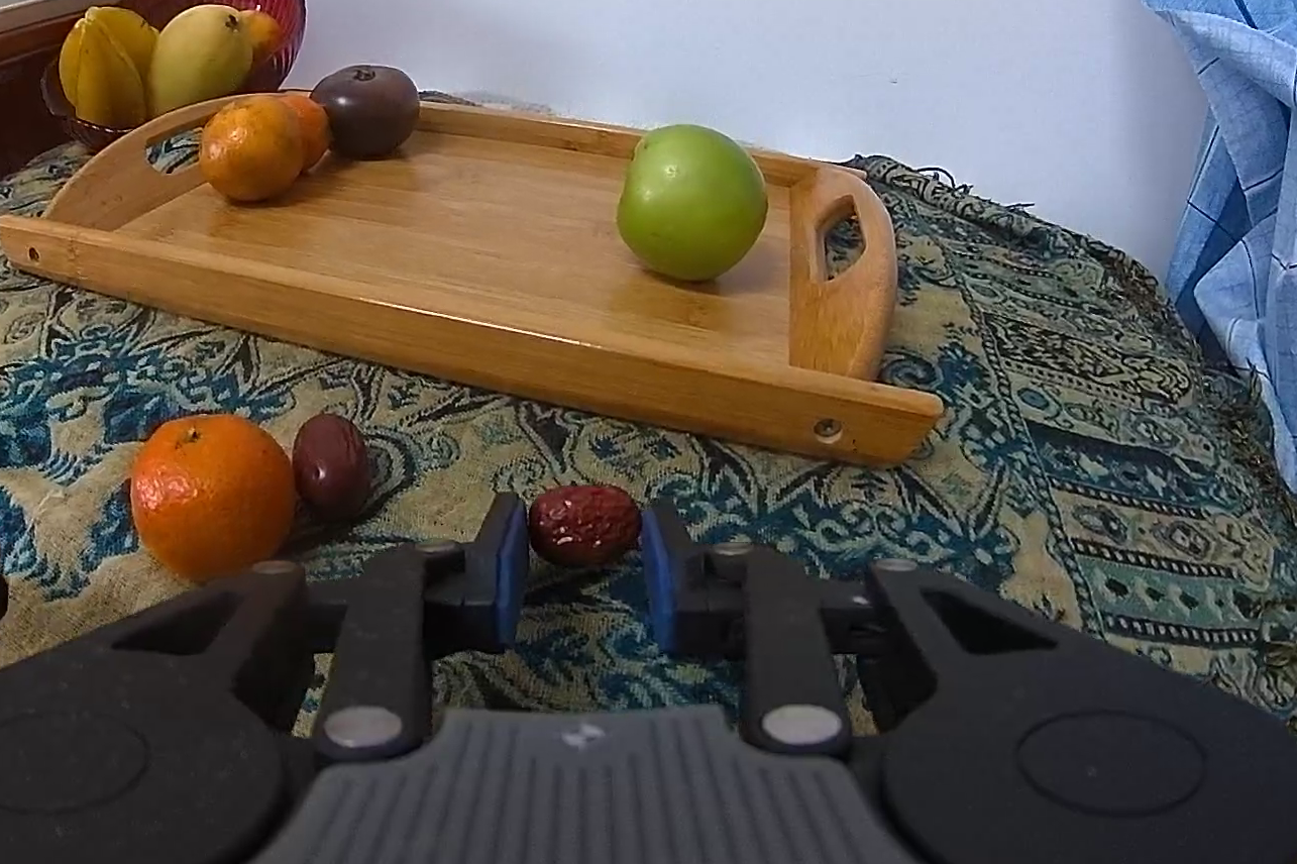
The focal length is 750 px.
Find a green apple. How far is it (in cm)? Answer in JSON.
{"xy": [691, 202], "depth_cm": 26.4}
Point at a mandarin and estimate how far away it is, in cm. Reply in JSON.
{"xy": [252, 148], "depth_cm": 31.0}
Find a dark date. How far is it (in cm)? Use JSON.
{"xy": [330, 464], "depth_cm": 17.7}
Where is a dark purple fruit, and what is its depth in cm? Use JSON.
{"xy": [365, 96], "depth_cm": 38.8}
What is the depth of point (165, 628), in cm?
7.1
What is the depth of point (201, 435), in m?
0.16
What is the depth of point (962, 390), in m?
0.26
